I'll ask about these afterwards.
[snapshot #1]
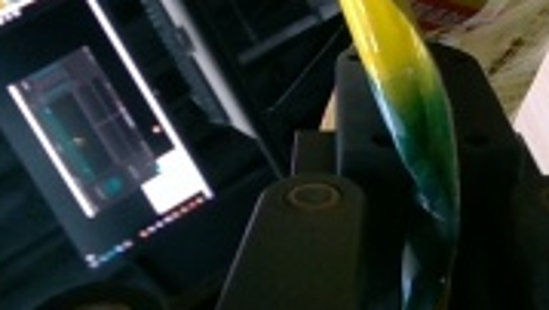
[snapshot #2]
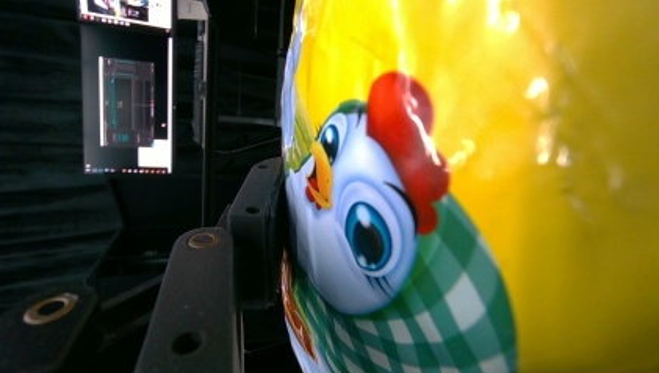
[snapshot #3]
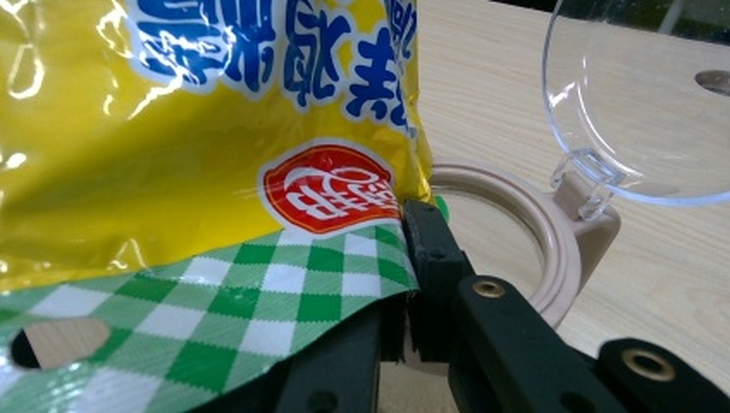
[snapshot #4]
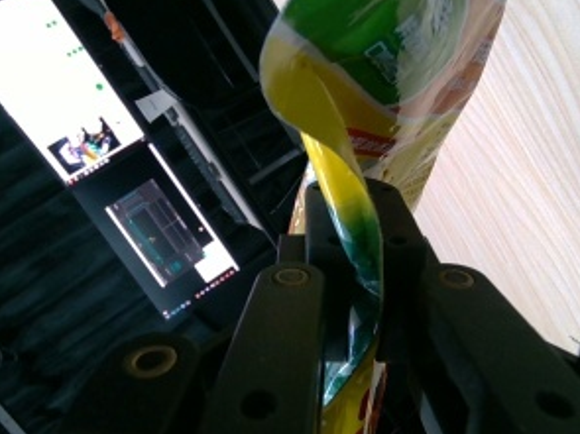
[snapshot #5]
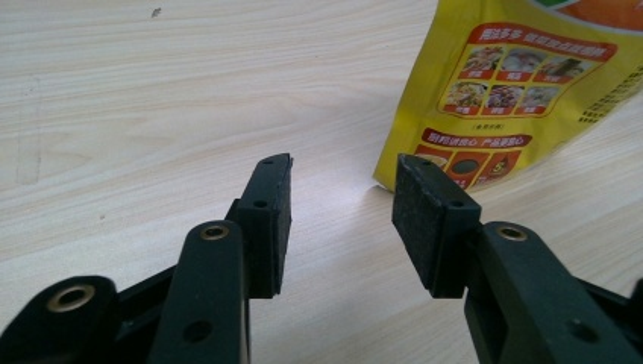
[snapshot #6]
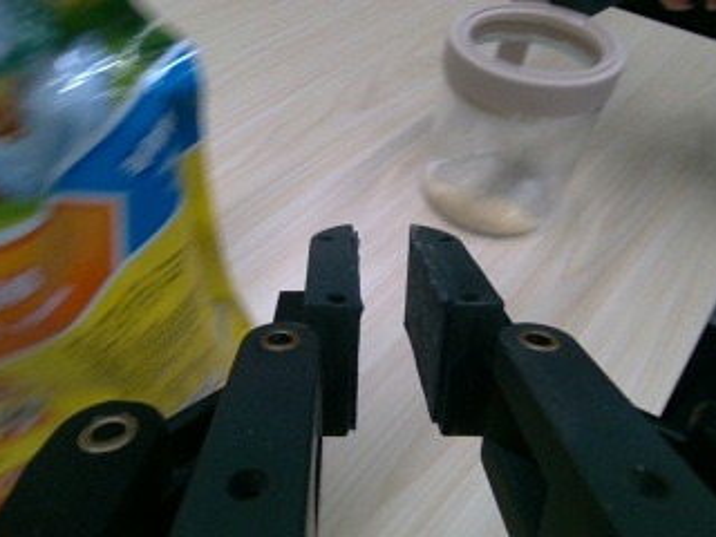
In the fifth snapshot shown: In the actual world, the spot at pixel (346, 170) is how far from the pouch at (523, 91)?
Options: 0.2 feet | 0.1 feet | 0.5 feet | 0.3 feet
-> 0.3 feet
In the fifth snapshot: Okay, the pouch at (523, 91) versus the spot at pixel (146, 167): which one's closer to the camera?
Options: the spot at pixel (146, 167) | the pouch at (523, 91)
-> the pouch at (523, 91)
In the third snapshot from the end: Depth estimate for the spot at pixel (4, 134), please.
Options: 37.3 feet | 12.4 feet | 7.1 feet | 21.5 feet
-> 7.1 feet
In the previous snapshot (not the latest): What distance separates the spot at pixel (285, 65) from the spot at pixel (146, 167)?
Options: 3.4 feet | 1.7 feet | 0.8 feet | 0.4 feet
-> 0.4 feet
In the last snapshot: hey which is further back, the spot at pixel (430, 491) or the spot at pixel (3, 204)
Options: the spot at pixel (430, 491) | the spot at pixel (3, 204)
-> the spot at pixel (430, 491)
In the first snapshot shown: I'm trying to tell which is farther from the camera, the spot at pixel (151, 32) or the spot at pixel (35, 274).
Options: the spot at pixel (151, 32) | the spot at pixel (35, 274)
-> the spot at pixel (35, 274)
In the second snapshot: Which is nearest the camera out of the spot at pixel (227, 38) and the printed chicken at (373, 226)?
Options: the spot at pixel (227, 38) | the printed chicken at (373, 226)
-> the printed chicken at (373, 226)
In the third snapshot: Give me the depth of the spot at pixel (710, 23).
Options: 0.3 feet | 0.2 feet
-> 0.3 feet
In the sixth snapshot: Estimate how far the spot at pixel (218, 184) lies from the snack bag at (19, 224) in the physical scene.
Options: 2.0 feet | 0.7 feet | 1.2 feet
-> 0.7 feet
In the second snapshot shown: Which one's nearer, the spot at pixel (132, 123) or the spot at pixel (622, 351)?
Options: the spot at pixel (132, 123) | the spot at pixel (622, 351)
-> the spot at pixel (622, 351)
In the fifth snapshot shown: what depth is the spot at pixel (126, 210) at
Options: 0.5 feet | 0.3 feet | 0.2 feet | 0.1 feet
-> 0.5 feet
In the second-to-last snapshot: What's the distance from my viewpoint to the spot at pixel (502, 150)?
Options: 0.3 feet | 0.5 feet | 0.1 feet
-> 0.5 feet
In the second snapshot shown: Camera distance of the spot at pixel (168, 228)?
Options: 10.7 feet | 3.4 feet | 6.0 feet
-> 6.0 feet
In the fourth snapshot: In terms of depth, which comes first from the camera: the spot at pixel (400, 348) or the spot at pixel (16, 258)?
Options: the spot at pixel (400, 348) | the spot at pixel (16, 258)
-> the spot at pixel (400, 348)
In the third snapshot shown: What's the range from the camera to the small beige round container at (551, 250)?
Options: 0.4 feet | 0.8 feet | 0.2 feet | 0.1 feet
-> 0.4 feet
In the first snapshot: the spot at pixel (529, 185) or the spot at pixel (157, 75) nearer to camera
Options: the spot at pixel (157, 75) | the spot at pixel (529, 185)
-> the spot at pixel (529, 185)
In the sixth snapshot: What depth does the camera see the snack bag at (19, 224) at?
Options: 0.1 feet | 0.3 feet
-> 0.3 feet
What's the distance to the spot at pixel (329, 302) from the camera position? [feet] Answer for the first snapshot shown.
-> 0.2 feet
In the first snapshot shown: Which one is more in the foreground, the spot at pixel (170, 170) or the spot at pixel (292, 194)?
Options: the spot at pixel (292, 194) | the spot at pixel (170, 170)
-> the spot at pixel (292, 194)
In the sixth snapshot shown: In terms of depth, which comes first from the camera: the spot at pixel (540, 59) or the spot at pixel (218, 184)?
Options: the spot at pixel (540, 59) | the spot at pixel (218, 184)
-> the spot at pixel (540, 59)
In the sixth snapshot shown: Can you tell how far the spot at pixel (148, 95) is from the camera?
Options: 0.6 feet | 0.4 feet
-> 0.4 feet
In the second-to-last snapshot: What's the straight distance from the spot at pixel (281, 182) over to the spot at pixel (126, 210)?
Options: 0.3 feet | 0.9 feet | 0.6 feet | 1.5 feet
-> 0.3 feet
